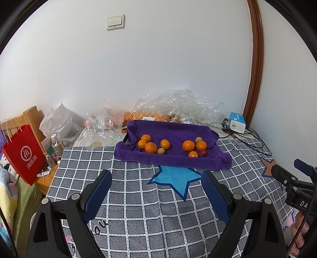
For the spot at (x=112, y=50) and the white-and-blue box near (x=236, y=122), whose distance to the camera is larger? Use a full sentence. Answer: Between the white-and-blue box near (x=236, y=122) and the spot at (x=112, y=50), the one that lies farther from the camera is the white-and-blue box near (x=236, y=122).
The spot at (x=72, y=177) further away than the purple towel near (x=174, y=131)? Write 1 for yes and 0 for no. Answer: 0
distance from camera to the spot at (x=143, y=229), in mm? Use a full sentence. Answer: The estimated depth of the spot at (x=143, y=229) from the camera is 203 mm.
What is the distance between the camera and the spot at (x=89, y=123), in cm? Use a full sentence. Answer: The camera sees the spot at (x=89, y=123) at a depth of 44.3 cm.
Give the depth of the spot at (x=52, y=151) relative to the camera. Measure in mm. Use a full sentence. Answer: The spot at (x=52, y=151) appears at a camera distance of 525 mm.
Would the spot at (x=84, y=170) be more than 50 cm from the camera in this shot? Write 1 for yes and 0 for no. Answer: 0
